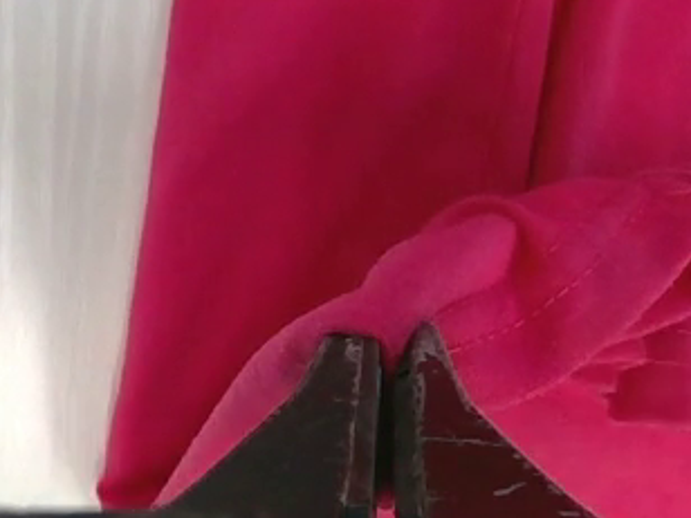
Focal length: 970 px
1. shirt visible?
yes
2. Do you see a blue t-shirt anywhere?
no
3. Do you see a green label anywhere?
no
